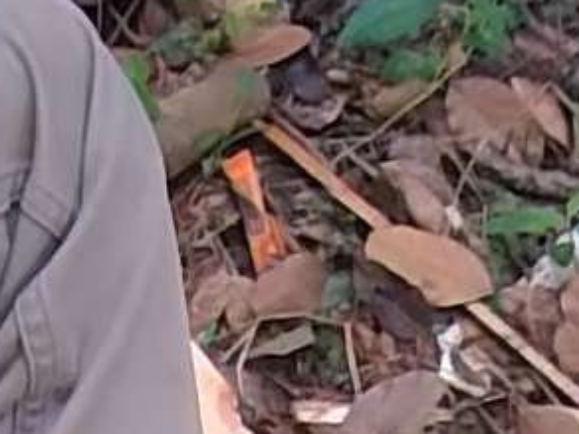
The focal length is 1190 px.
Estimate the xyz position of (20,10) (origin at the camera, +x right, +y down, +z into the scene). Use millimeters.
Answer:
(-76, -58, 345)

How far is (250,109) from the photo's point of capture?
105.8cm

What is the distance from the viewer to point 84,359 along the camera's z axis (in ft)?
1.21

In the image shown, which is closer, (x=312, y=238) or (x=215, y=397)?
(x=215, y=397)

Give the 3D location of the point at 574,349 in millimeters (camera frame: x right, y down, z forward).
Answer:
(226, 105, 931)

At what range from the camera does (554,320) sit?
3.101ft

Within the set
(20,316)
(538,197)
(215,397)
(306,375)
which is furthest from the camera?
(538,197)

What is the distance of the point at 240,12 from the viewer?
1.15m

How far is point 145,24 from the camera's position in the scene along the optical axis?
1137 millimetres

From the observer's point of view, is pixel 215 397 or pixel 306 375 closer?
pixel 215 397

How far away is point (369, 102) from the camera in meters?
1.08

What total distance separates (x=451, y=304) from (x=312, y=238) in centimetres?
12.7

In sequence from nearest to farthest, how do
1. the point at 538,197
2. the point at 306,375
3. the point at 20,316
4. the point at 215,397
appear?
the point at 20,316
the point at 215,397
the point at 306,375
the point at 538,197

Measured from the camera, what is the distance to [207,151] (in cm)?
101.8

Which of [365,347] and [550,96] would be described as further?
[550,96]

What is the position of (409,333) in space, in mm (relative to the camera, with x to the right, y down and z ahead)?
(96, 94, 947)

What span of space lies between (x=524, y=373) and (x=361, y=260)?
0.16 meters

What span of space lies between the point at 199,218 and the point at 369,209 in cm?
14.4

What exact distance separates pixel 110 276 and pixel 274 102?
0.73 metres

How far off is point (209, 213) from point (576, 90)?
363 mm

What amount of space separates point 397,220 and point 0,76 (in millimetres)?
682

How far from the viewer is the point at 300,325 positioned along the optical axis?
36.82 inches

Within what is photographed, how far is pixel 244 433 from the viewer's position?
31.36 inches
